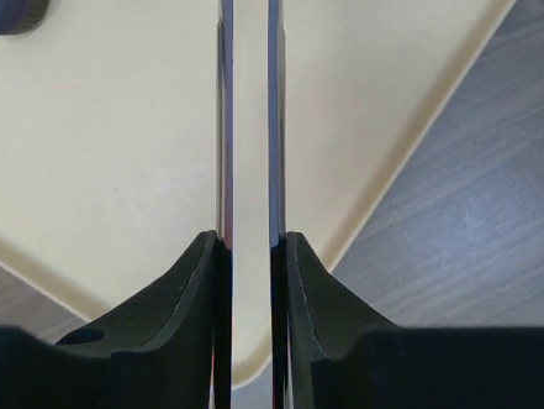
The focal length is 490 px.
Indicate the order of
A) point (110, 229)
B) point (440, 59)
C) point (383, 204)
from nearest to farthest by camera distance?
point (440, 59), point (383, 204), point (110, 229)

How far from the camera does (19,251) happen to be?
0.886ft

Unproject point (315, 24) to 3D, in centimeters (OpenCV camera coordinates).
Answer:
(2.0, -8.4, 22.1)

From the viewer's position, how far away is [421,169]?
0.766ft

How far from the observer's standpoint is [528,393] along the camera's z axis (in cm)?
3.1

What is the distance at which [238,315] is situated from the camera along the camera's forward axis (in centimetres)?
26.2

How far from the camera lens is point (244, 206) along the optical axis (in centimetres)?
24.7

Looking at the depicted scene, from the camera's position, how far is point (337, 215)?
0.792 feet

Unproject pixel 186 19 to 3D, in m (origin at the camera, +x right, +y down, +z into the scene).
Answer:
(-0.041, -0.089, 0.229)

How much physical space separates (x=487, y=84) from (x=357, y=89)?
0.197 ft

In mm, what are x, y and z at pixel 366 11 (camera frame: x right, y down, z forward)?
(43, -88, 217)

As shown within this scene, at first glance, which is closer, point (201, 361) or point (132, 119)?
point (201, 361)

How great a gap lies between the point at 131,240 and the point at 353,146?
127 millimetres

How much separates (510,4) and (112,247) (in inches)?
8.87

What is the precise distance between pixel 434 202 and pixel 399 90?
5.7 centimetres

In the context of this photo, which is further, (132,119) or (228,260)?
(132,119)

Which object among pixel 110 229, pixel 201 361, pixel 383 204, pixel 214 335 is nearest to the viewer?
pixel 201 361

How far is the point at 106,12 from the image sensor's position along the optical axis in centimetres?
23.4

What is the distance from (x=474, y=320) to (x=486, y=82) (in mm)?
118

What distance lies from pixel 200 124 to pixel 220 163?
0.072ft

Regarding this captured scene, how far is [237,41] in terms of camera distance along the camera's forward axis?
0.228 m

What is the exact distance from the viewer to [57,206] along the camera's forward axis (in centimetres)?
26.2

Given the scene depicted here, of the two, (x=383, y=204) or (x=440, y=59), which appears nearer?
(x=440, y=59)
